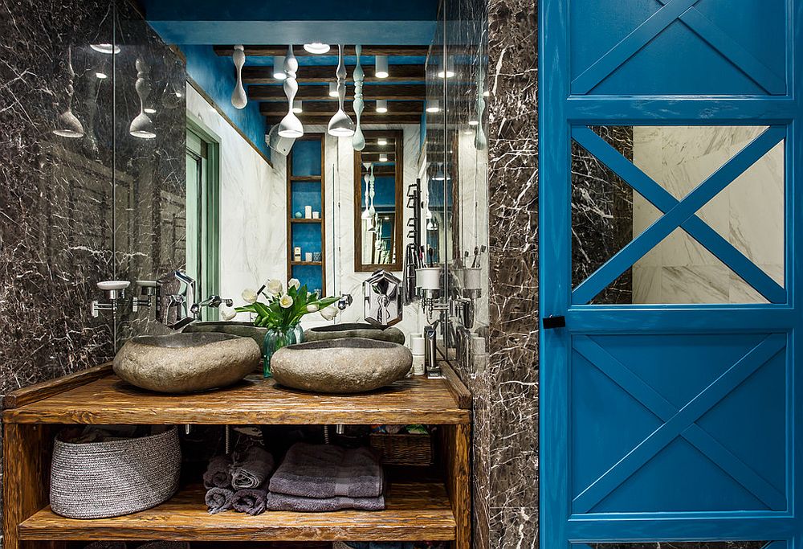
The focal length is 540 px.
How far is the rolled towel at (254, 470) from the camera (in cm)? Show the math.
Opposite edges: (230, 467), (274, 467)
True span ~ 12.7 cm
Span in the image = 274 - 230 = 44 px
Distance from the camera = focal length * true span / span in the image = 540 * 12.7 / 44 = 155.9 cm
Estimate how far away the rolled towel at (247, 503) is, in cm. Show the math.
Opposite edges: (231, 502), (266, 502)
True span ~ 9.9 cm
Span in the image = 266 - 231 = 35 px
Distance from the camera = focal length * true span / span in the image = 540 * 9.9 / 35 = 152.7 cm
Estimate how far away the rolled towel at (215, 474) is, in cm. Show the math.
Opposite edges: (220, 455), (220, 488)
True span ~ 9.6 cm
Span in the image = 488 - 455 = 33 px
Distance from the camera = focal length * true span / span in the image = 540 * 9.6 / 33 = 157.1 cm
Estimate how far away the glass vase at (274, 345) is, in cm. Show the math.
Opposite edges: (302, 327), (262, 371)
True span ~ 20.7 cm
Span in the image = sqrt((302 - 262)**2 + (371 - 327)**2) = 59 px
Distance from the camera = focal length * true span / span in the image = 540 * 20.7 / 59 = 189.5 cm
